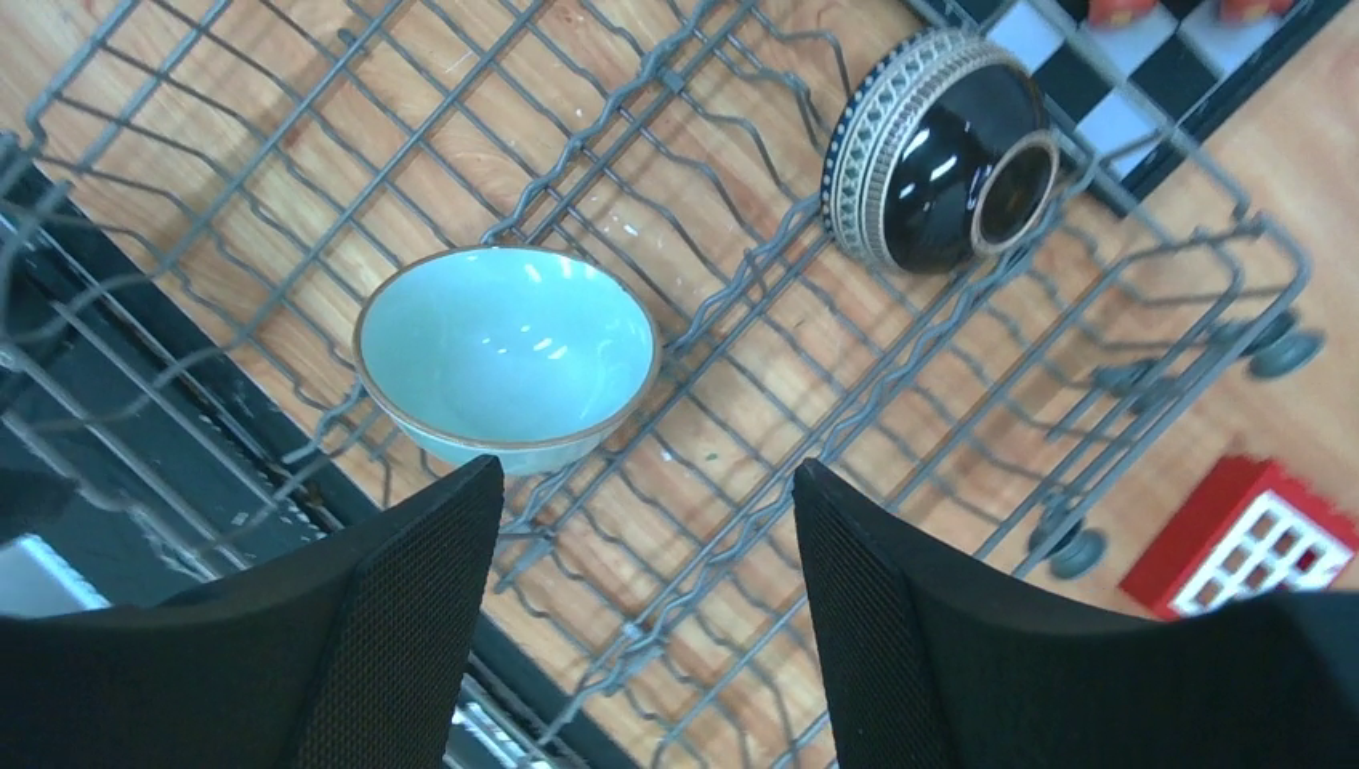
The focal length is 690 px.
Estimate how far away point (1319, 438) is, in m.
0.38
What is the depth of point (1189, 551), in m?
0.35
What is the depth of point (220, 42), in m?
0.36
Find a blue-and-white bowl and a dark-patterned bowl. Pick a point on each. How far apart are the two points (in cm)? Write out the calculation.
Blue-and-white bowl: at (507, 340), depth ≈ 30.1 cm
Dark-patterned bowl: at (941, 156), depth ≈ 27.6 cm
Gap in the image plane ≈ 19.4 cm
Depth gap = 30.1 - 27.6 = 2.5 cm
Distance = √(gap in the image plane² + depth gap²) = √(19.4² + 2.5²) = 19.6 cm
